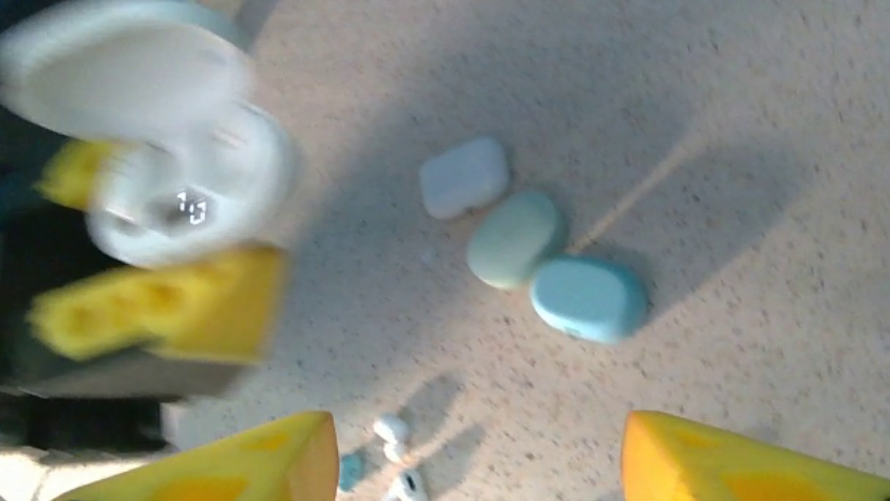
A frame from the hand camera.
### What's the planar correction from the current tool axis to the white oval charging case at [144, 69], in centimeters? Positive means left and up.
[8.7, 4.4]

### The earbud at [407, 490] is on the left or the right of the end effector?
left

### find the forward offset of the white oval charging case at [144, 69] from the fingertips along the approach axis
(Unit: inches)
3.3

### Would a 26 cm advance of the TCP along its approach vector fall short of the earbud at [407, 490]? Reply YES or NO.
NO.

